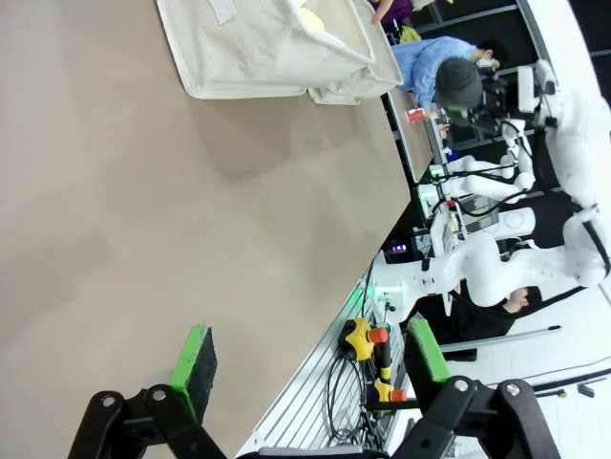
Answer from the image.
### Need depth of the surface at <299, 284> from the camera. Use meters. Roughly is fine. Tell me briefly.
The depth is 0.43 m.

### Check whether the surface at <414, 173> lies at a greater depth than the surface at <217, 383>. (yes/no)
yes

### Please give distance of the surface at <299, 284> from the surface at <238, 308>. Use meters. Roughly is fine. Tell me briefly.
My estimate is 0.12 m.

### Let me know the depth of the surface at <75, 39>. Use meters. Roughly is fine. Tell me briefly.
Depth: 0.20 m.

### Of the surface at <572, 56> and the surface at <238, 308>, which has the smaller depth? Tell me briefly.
The closer one is the surface at <238, 308>.

